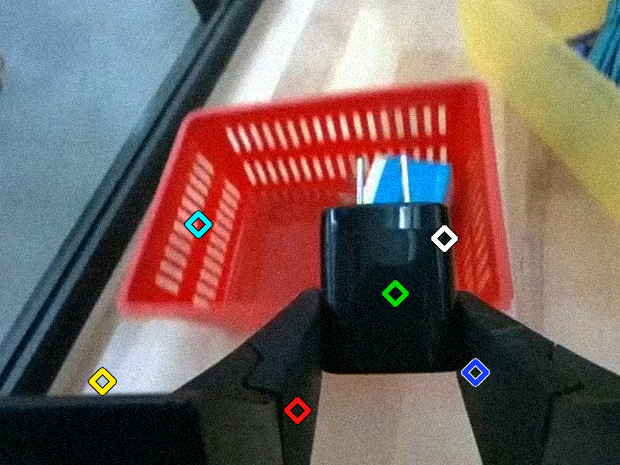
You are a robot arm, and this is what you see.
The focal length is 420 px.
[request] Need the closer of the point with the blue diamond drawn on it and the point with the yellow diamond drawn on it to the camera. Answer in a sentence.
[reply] The point with the blue diamond drawn on it.
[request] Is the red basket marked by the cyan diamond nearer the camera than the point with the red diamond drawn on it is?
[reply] No
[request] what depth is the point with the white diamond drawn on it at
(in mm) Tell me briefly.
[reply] Looks like 90 mm.
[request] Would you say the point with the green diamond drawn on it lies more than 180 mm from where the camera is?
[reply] No
